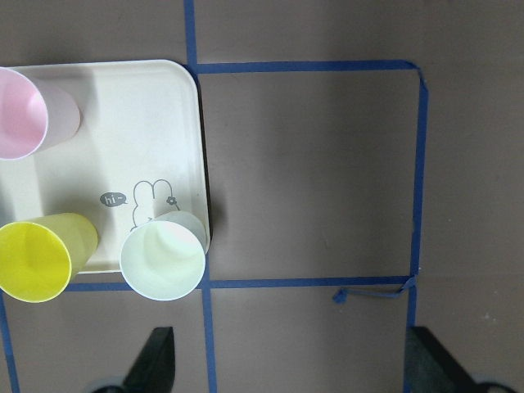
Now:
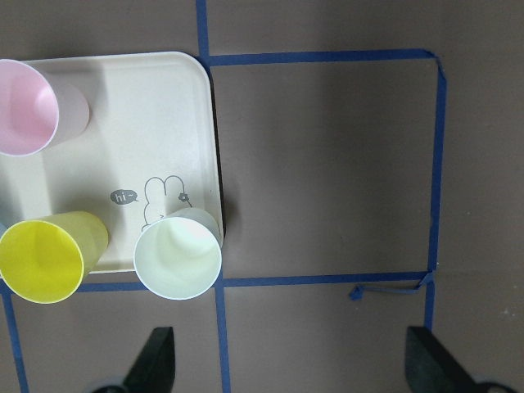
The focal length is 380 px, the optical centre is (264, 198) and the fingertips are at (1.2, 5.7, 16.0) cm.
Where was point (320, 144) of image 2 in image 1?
[305, 151]
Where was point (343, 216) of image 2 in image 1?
[327, 221]
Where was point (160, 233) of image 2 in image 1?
[147, 236]
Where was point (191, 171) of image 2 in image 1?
[178, 175]
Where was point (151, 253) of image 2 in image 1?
[137, 255]
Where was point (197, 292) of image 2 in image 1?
[182, 293]
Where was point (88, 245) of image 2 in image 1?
[77, 246]
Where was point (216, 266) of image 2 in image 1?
[201, 269]
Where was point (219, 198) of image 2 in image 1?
[206, 202]
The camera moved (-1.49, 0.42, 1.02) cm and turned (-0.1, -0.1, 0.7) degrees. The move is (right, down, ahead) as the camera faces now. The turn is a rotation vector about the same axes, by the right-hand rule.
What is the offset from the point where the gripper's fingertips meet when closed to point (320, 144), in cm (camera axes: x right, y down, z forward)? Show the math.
Same point in image 1: (305, 151)
Lens distortion: small
Without the rotation = (305, 151) rotated by (0.1, 0.1, -0.7) degrees = (305, 150)
Disparity in x = 305 − 320 = -15 px
Pixels from centre = 305 − 264 = 41 px
Depth = (focal length × move right − pixels from centre × move ahead) / disparity = (380 × (-1.49) − 41 × 1.02) / (-15) = (-566.2 − 41.82) / (-15) = -608.02 / (-15) = 40.5 cm
Right of the camera = (x − centre x) × depth / focal length = (320 − 264) × 40.5 / 380 = 6.0 cm
Down from the camera = (y − centre y) × depth / focal length = (144 − 198) × 40.5 / 380 = -5.8 cm
From the fingertips = (right, down, depth) − fingertips = (6.0, -5.8, 40.5) − (1.2, 5.7, 16.0) = (4.8, -11.5, 24.5) cm
If I closed now, would that point be between the fingertips? no
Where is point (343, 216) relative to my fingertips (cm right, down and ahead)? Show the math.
Same point in image 1: (327, 221)
Lens distortion: small
Without the rotation = (327, 221) rotated by (0.1, 0.1, -0.7) degrees = (328, 220)
Disparity in x = 328 − 343 = -15 px
Pixels from centre = 328 − 264 = 64 px
Depth = (focal length × move right − pixels from centre × move ahead) / disparity = (380 × (-1.49) − 64 × 1.02) / (-15) = (-566.2 − 65.28) / (-15) = -631.48 / (-15) = 42.1 cm
Right of the camera = (x − centre x) × depth / focal length = (343 − 264) × 42.1 / 380 = 8.8 cm
Down from the camera = (y − centre y) × depth / focal length = (216 − 198) × 42.1 / 380 = 2.0 cm
From the fingertips = (right, down, depth) − fingertips = (8.8, 2.0, 42.1) − (1.2, 5.7, 16.0) = (7.6, -3.7, 26.1) cm
If I closed now, would that point be between the fingertips? no
